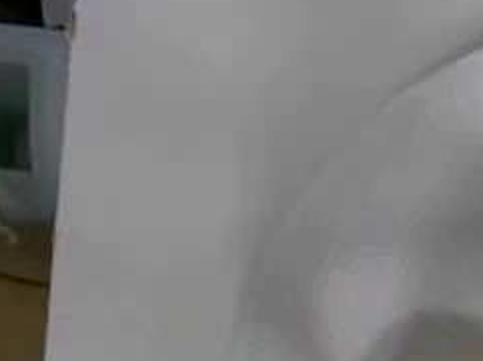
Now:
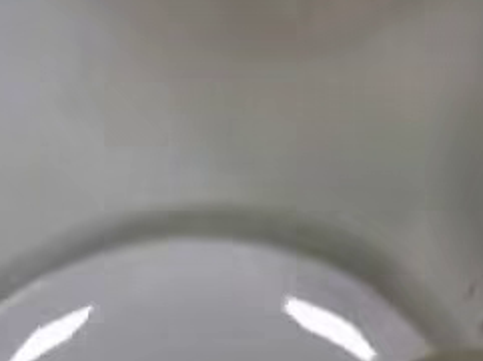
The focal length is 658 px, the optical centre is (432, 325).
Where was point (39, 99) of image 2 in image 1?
out of view
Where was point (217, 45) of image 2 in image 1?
out of view
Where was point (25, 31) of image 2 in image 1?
out of view
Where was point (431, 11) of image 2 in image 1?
out of view
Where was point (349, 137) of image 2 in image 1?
out of view
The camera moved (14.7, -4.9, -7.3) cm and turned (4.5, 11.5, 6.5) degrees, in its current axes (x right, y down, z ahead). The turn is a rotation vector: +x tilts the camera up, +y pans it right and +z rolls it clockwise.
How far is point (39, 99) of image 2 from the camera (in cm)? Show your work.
Same point in image 1: out of view, so can't triangulate
Depth by eye ≈ 35.5 cm
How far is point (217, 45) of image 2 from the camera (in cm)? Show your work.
Same point in image 1: out of view, so can't triangulate
Depth by eye ≈ 37.4 cm
